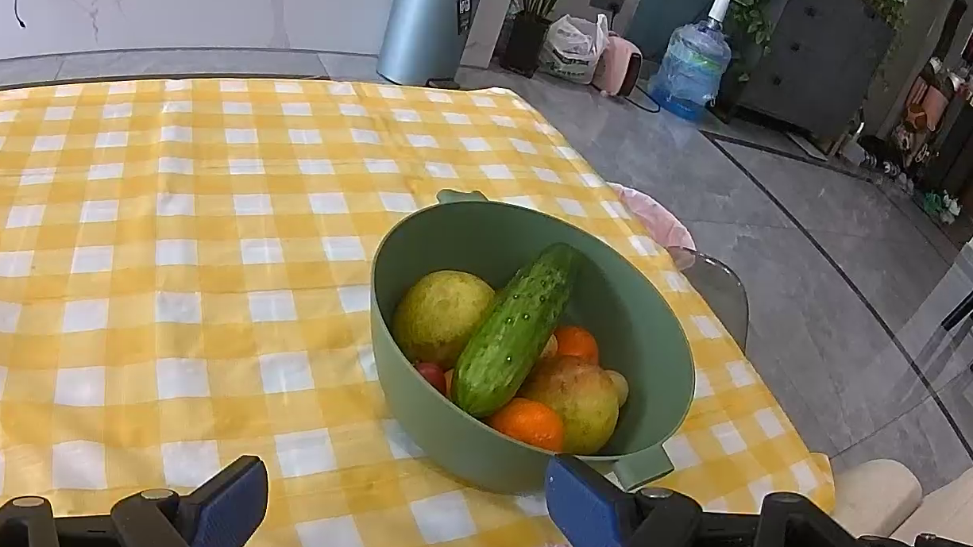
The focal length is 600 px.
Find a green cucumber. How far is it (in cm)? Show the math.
Pixel: (519, 322)
Edge pixels: (489, 311), (544, 345)
Apparent size = sqrt((544 - 489)**2 + (345 - 311)**2) = 65 px
Physical size ~ 2.9 cm
Depth = focal length * physical size / apparent size = 600 * 2.9 / 65 = 26.8 cm
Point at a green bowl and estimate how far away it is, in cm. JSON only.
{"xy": [480, 236], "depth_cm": 35.8}
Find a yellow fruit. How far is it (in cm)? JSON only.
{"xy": [572, 387], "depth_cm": 27.5}
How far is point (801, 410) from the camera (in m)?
1.098
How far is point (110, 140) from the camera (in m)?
0.433
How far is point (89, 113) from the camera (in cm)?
45.7
